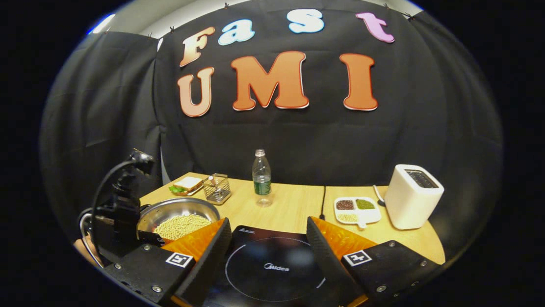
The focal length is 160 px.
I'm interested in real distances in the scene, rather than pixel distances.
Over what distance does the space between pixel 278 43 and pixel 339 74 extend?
29.3cm

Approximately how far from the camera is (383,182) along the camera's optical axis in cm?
59.9

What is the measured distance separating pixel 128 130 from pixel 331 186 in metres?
1.17

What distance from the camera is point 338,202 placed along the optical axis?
469mm

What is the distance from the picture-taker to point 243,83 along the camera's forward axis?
659 mm

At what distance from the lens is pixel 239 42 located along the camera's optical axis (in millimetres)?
586

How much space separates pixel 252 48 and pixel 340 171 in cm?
73.5

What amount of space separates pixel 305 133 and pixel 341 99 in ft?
0.72

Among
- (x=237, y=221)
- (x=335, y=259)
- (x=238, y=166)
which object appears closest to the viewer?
(x=335, y=259)

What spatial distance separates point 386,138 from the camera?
0.56m

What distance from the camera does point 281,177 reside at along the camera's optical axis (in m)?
0.75

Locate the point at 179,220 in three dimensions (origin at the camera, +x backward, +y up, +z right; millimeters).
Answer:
(-367, -214, -263)

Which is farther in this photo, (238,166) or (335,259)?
(238,166)

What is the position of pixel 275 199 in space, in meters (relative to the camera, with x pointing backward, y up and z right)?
(-0.569, -0.189, 0.012)

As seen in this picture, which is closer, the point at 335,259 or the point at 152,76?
the point at 335,259

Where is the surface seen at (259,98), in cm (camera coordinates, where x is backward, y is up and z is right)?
(-66.6, 27.2, -5.2)

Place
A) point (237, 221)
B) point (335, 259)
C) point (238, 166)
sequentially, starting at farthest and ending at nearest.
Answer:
point (238, 166), point (237, 221), point (335, 259)

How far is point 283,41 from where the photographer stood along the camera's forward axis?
53.8 cm

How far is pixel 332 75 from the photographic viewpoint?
0.55 metres

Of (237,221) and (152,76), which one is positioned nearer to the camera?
(237,221)

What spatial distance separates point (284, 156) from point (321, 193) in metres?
0.25

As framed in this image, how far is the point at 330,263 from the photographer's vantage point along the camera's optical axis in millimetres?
69

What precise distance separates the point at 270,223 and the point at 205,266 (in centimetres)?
40.7
